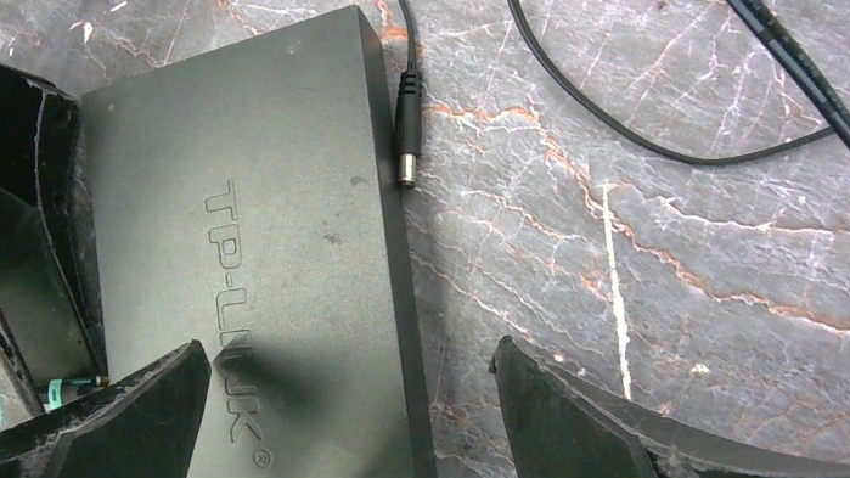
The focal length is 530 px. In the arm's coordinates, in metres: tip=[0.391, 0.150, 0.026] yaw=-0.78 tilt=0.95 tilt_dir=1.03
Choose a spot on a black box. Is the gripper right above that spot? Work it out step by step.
Black box: at (253, 248)
Going straight down, the gripper lands at: (350, 352)
Offset right in the image ≈ -0.030 m
Offset up in the image ≈ 0.030 m
Image right, in the arm's axes = (cos(yaw), sin(yaw)) = (cos(-0.78), sin(-0.78)) = (0.711, -0.703)
Image up, in the arm's axes = (-sin(yaw), cos(yaw)) = (0.703, 0.711)
Move = offset right * image right + offset up * image up = -0.030 * (0.711, -0.703) + 0.030 * (0.703, 0.711) = (0.000, 0.042) m
Goal = tip + move = (0.391, 0.150) + (0.000, 0.042) = (0.391, 0.192) m
Length of the move = sqrt(0.000^2 + 0.042^2) = 0.042 m
Lined up (within 0.02 m)? 0.042 >= 0.02, so no
